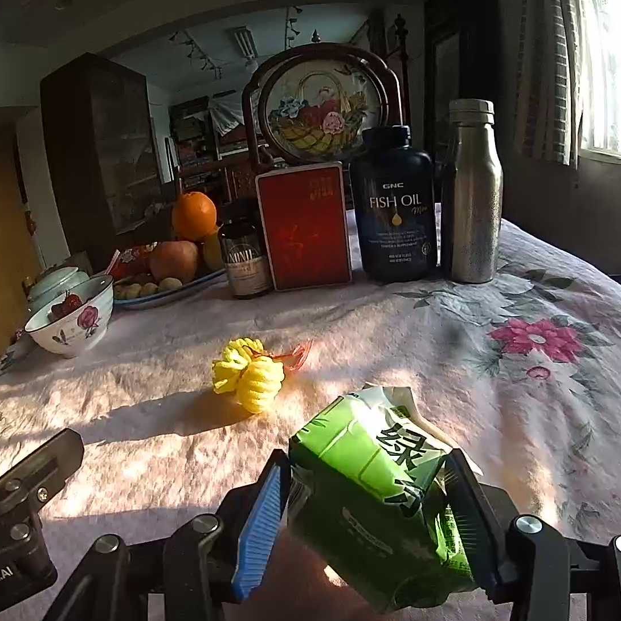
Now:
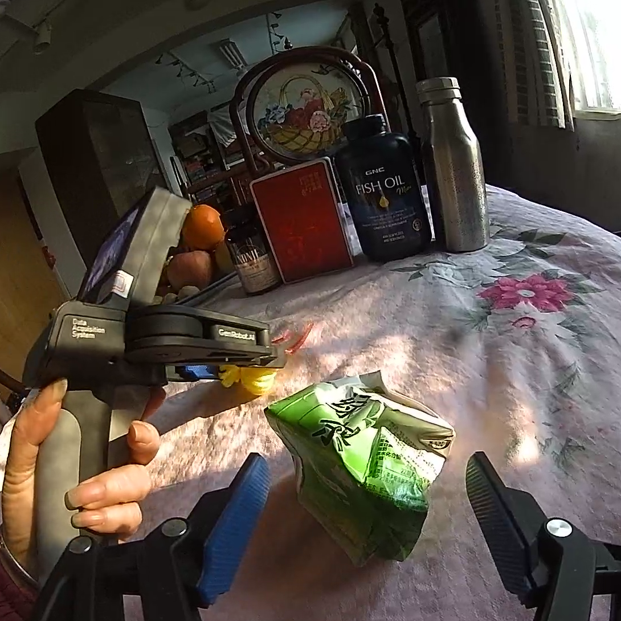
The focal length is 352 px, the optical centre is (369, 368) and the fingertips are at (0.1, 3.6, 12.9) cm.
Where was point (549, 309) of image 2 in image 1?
[561, 359]
